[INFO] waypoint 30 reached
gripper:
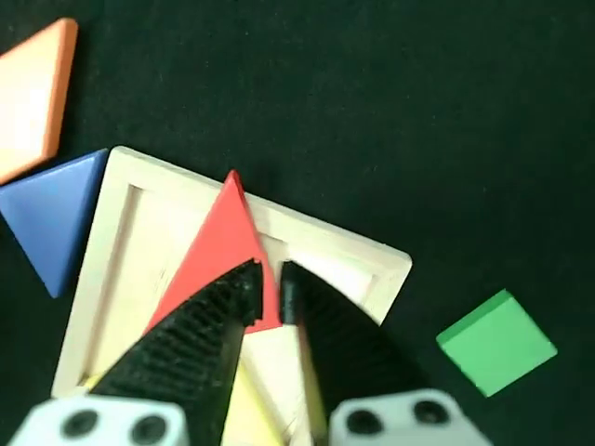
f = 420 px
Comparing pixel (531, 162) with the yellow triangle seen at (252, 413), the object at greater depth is the yellow triangle seen at (252, 413).
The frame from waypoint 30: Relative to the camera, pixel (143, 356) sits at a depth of 3.5 in.
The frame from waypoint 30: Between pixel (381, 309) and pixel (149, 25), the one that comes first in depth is pixel (149, 25).
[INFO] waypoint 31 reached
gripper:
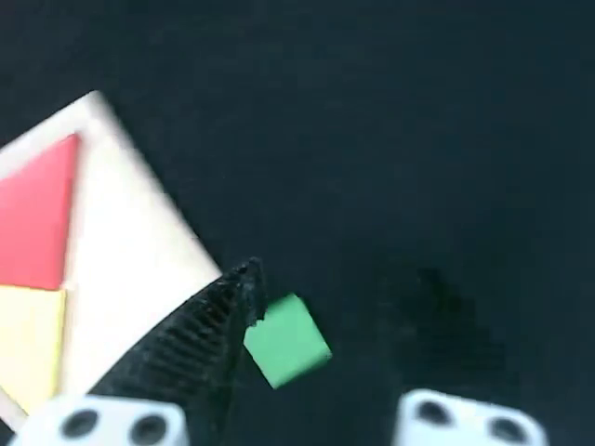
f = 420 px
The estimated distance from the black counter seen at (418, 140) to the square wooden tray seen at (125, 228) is 6.2 in.
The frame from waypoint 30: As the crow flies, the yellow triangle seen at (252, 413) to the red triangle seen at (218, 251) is 3.3 in.
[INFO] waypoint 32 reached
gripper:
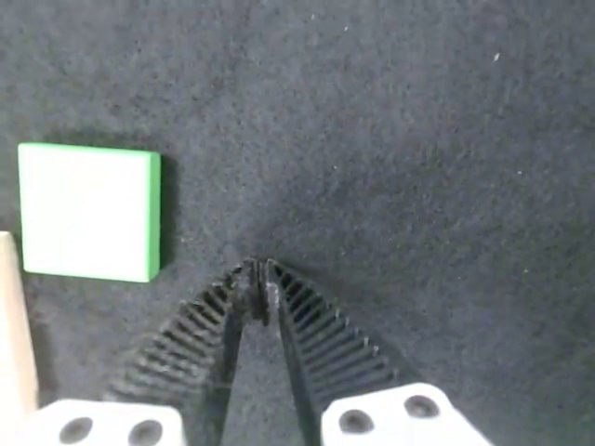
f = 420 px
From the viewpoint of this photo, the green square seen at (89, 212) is 4.5 in away.
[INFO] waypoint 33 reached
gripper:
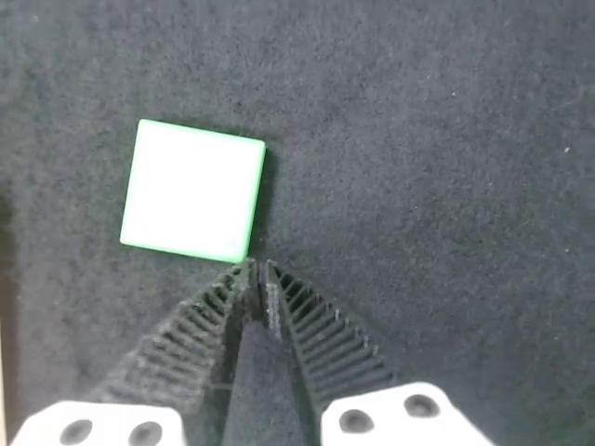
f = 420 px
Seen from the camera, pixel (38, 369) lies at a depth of 5.3 in.
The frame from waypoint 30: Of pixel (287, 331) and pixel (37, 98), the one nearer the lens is pixel (37, 98).
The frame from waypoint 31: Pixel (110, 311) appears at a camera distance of 8.4 in.
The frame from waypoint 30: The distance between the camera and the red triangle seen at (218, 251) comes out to 6.7 in.
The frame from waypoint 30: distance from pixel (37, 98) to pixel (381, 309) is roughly 6.2 in
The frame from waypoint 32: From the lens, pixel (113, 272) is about 4.6 in away.
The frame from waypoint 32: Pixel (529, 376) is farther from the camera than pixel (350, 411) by 2.0 in.
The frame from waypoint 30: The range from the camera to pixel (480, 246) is 7.1 in.
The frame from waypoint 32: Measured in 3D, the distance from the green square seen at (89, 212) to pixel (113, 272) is 0.7 in.
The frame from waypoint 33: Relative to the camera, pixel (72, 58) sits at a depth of 5.1 in.
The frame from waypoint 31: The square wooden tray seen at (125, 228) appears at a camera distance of 8.2 in.
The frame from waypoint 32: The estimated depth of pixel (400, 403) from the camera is 3.0 in.
